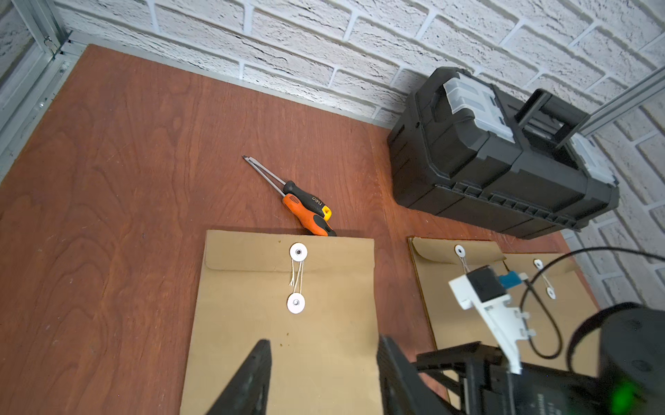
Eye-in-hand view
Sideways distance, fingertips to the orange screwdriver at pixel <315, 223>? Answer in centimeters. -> left by 1.8
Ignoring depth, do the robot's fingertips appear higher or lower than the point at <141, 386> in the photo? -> higher
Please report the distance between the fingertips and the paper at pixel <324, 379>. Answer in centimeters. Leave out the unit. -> 24.2
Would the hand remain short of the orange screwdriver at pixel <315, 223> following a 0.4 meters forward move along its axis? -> nope
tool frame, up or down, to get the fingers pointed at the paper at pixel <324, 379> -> down
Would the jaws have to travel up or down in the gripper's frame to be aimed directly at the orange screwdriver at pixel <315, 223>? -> down
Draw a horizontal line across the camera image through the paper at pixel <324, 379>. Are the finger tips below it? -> nope
